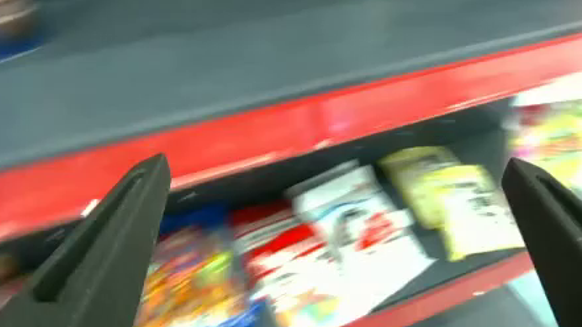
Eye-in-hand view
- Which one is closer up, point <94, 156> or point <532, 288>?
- Point <94, 156>
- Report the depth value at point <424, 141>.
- 88.3 cm
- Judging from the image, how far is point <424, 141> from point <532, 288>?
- 62.6 cm
